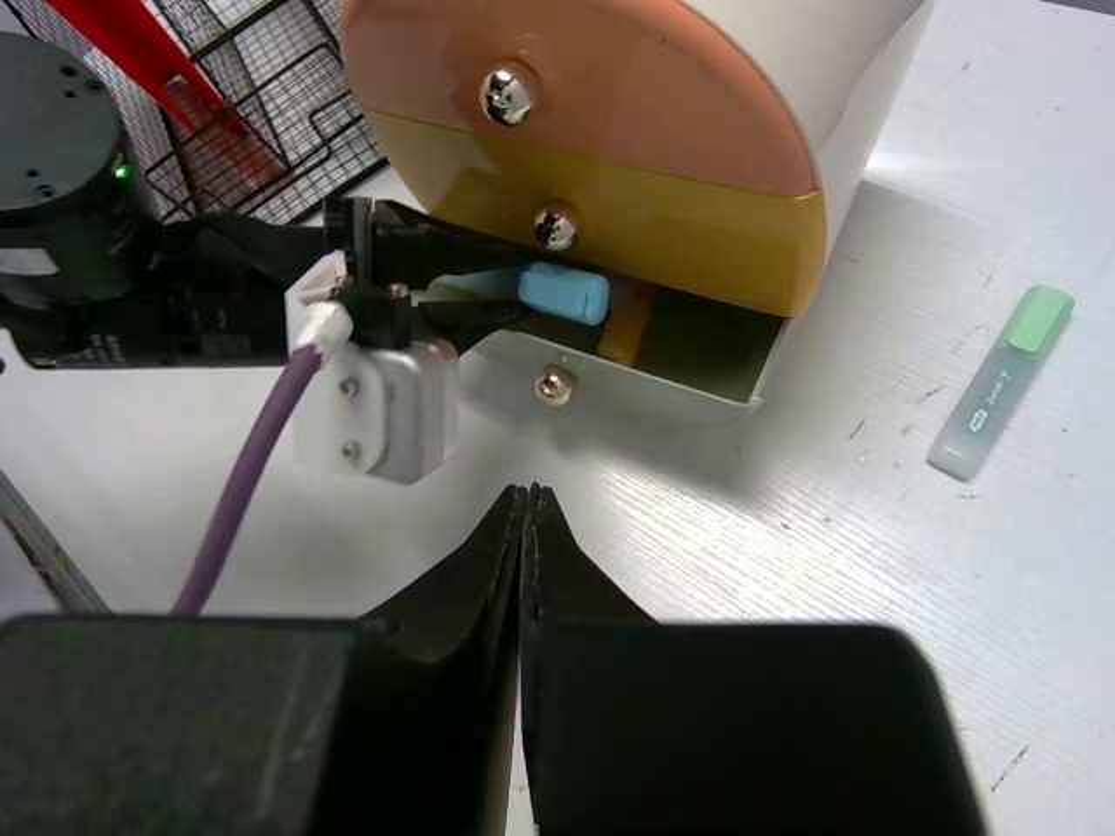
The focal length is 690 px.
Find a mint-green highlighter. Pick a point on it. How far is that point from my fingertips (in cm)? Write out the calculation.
Where the fingertips would meet: at (529, 504), depth ≈ 14.9 cm
Mint-green highlighter: at (978, 422), depth ≈ 35.0 cm
Ahead = object depth − fingertip depth = 35.0 − 14.9 = 20.1 cm
Right of the fingertips ≈ 22.4 cm
Down from the fingertips ≈ -2.0 cm
Total distance = √(ahead² + right² + down²) = √(20.1² + 22.4² + (-2.0)²) = 30.2 cm
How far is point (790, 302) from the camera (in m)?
0.291
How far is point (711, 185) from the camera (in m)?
0.248
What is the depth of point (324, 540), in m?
0.442
